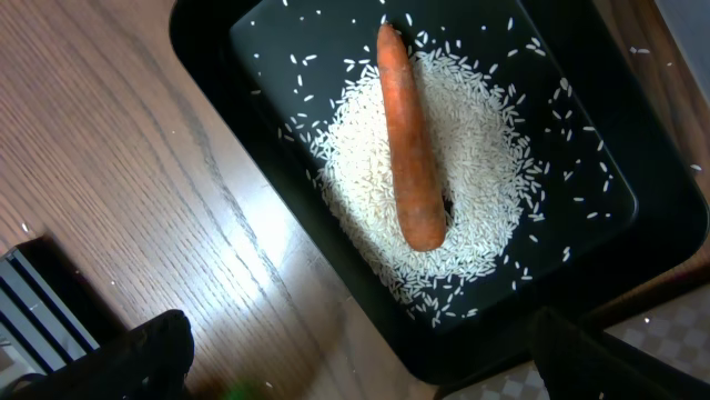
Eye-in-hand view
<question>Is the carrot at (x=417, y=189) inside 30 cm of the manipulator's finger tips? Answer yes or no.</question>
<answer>Yes.</answer>
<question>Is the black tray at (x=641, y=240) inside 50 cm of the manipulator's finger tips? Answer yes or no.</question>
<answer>Yes.</answer>
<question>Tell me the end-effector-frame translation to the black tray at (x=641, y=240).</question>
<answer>Right by 17.6 cm / down by 4.7 cm / forward by 11.6 cm.</answer>
